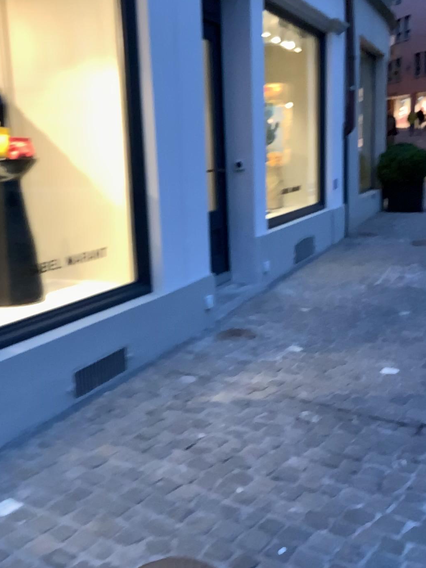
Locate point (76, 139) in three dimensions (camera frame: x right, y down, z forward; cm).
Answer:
(-87, -92, 419)

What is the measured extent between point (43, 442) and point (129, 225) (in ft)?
5.28

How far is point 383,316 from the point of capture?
4.68 m

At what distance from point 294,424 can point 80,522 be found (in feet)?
3.67

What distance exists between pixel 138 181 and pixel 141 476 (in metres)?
1.99

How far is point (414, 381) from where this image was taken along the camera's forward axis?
3.50 m

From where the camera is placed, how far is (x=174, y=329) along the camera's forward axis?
13.7ft

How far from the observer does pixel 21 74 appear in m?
4.26

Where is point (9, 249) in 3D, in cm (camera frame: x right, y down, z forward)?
(-111, -19, 361)

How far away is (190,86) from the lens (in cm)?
428

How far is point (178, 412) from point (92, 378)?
0.58m

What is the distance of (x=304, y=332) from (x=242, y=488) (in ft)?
6.46

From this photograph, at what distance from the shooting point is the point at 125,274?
4258 mm

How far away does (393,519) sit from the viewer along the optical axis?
2.28 m

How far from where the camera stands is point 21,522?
234 centimetres

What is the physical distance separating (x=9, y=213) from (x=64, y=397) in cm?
106

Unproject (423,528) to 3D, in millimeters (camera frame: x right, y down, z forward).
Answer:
(708, 822, 2224)

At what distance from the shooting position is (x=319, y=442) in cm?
287
